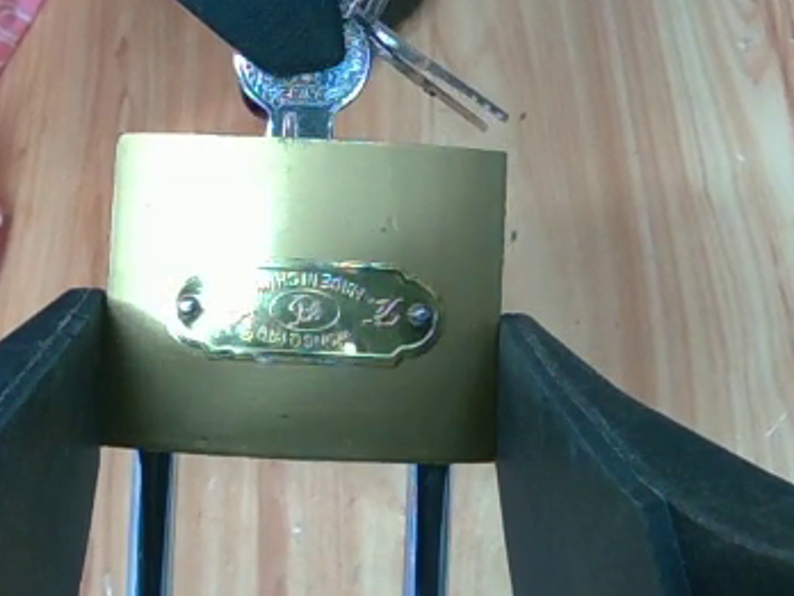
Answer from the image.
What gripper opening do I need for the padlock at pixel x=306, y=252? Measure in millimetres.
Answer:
55 mm.
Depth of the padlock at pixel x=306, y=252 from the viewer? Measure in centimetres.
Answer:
13.7 cm.
